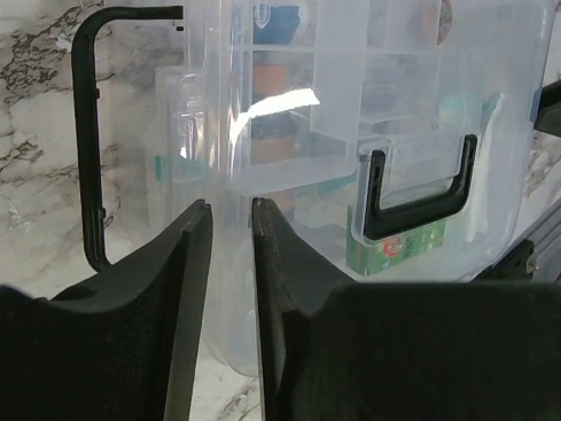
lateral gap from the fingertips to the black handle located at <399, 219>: 7 cm right.
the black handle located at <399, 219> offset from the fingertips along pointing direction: 2 cm.
